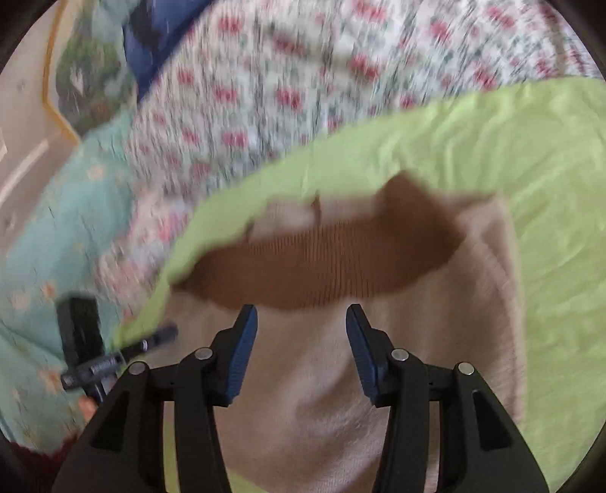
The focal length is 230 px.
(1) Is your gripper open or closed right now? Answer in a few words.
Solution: It is open.
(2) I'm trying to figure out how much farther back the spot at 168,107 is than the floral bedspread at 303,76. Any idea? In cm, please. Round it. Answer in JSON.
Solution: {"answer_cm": 9}
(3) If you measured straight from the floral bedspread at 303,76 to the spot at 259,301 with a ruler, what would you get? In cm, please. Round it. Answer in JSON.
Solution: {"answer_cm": 34}
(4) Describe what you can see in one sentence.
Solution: A beige knitted garment with a brown ribbed inside lies on a light green sheet, with flowered fabrics behind it and to the left, and black gripper fingers in front.
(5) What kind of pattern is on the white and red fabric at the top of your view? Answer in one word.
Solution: Floral
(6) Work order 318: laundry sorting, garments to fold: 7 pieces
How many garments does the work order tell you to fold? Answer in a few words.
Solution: 7 pieces
